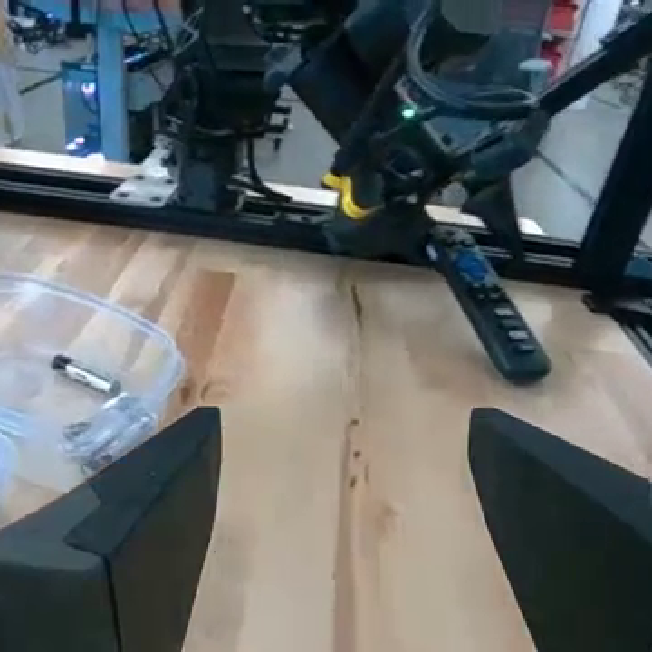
If the black remote control were moved to the opposite side of the gripper, would it then be to the left of the gripper from the camera's view?

Yes.

The black remote control would fall on which page of a book spread, left or right, if the image is printed mirrored?

Left.

